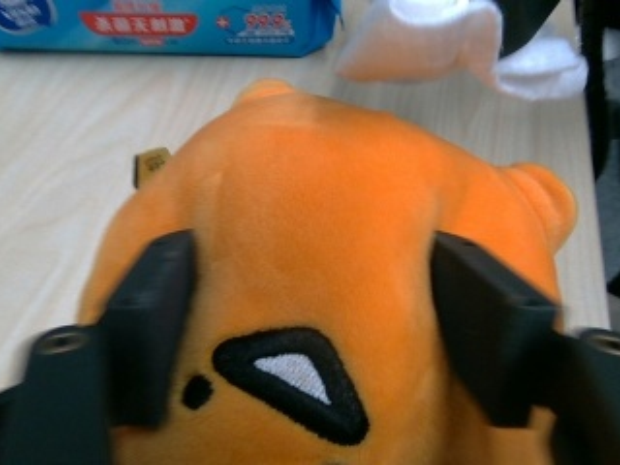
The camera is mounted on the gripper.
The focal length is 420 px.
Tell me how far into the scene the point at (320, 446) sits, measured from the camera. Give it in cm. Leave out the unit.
7.9
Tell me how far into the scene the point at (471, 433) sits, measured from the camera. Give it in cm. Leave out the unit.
8.5
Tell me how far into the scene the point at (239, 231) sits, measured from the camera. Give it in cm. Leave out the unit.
9.3
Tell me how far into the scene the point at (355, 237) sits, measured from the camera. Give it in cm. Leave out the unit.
9.4
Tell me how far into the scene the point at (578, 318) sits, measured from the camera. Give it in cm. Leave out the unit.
18.5
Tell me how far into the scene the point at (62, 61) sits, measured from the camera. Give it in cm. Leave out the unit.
23.1
